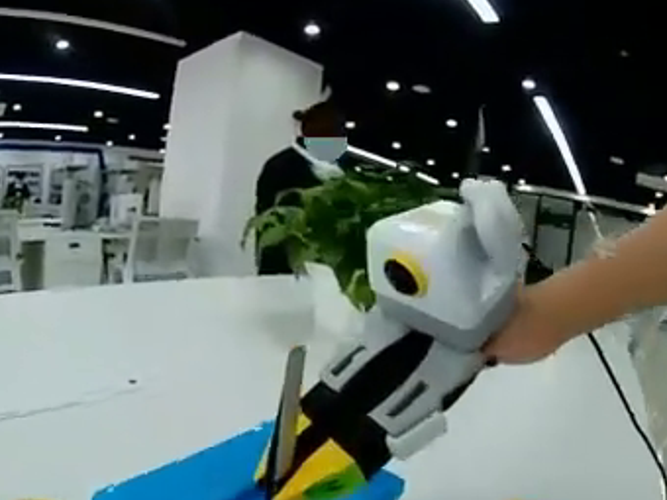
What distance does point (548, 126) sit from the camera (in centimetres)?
435.8

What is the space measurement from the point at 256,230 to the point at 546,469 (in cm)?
63.7

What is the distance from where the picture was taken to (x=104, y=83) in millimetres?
4302

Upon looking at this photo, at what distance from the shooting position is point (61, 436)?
0.290 metres

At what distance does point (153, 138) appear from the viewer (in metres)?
5.470

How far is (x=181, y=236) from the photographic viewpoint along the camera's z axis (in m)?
2.670

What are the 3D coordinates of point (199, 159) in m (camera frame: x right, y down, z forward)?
(-1.135, -0.813, 3.418)

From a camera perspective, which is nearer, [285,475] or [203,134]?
[285,475]

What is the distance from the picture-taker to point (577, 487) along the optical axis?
316 millimetres

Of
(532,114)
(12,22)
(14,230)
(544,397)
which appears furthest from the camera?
(532,114)

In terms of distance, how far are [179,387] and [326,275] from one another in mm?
399

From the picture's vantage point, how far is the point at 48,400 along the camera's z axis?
1.128 ft

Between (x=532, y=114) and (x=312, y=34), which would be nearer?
(x=312, y=34)

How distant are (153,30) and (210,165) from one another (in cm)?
160.5

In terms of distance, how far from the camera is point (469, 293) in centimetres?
19.4

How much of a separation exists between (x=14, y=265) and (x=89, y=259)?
51.7cm

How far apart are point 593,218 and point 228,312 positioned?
5.494 metres

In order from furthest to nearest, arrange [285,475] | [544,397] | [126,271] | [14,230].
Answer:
[126,271]
[14,230]
[544,397]
[285,475]

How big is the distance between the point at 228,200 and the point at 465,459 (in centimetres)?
313.9

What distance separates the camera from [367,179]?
825 mm

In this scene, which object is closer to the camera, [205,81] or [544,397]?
[544,397]

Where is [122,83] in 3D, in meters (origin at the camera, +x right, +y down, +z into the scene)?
(-2.517, -2.213, 4.432)

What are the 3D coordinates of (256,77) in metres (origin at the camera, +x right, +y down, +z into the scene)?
(-0.624, -1.533, 3.372)
